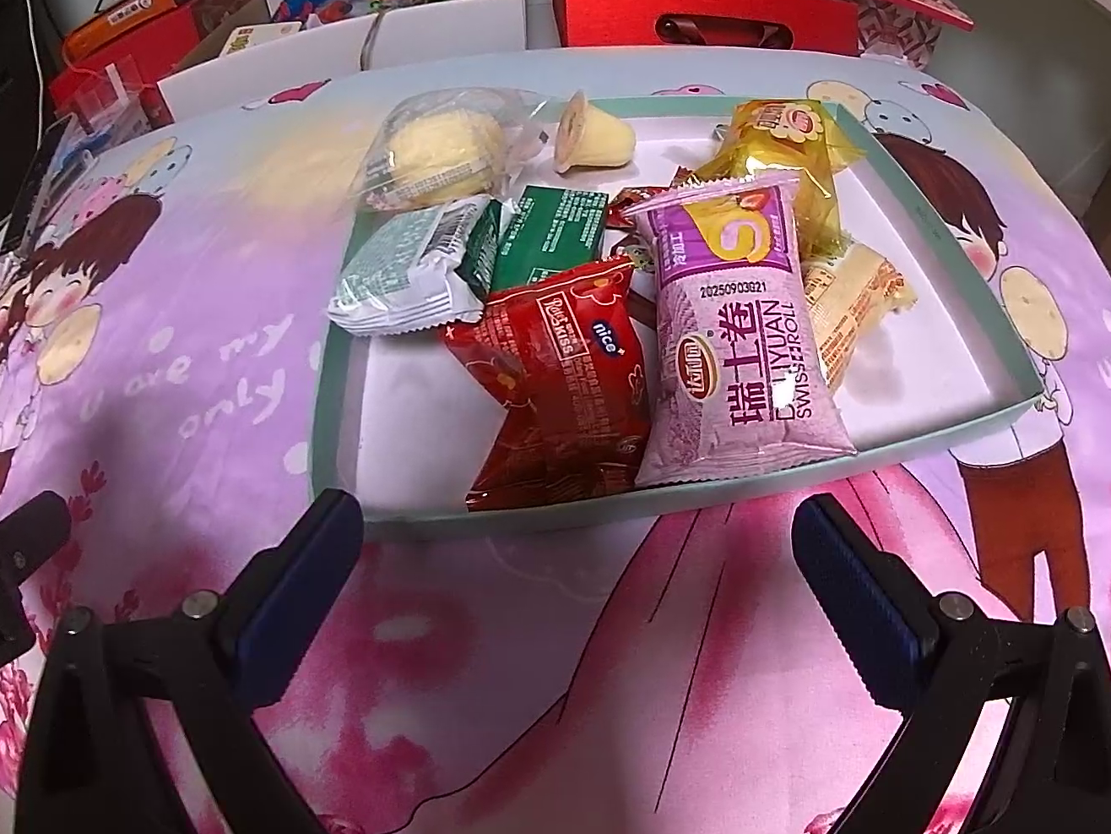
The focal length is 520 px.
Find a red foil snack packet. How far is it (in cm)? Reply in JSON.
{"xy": [564, 388], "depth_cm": 15.1}
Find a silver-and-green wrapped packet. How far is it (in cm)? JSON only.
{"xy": [412, 278], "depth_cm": 16.2}
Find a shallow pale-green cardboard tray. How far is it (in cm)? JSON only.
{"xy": [327, 396], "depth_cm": 18.1}
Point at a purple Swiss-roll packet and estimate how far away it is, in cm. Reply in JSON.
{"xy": [741, 346], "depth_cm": 13.9}
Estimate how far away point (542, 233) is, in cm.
21.6
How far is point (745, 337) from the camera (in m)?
0.139
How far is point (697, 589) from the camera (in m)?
0.156
